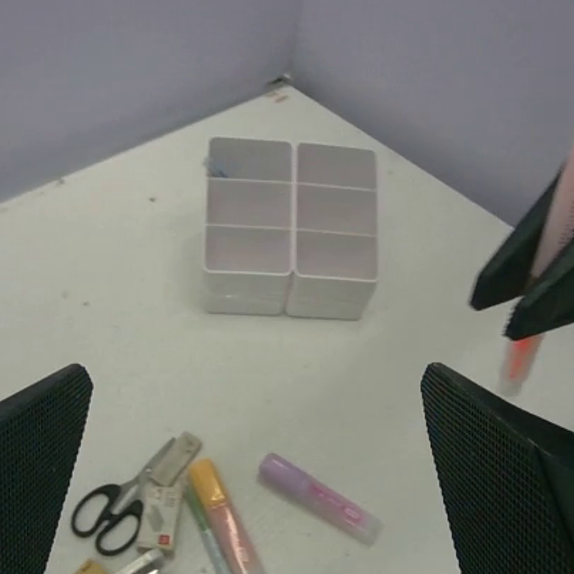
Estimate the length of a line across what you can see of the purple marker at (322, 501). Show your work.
True size ≈ 12.2 cm
Opposite edges: (260, 463), (377, 536)
Size in pixels = sqrt((377 - 260)^2 + (536 - 463)^2) = 138 px
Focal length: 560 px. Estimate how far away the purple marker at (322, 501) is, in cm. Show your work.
Depth = focal length * true size / size in pixels = 560 * 12.2 / 138 = 49.5 cm
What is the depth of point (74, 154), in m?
0.776
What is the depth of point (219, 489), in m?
0.485
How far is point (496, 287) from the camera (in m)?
0.159
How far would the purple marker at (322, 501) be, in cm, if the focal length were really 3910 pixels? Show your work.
Depth = focal length * true size / size in pixels = 3910 * 12.2 / 138 = 345.7 cm
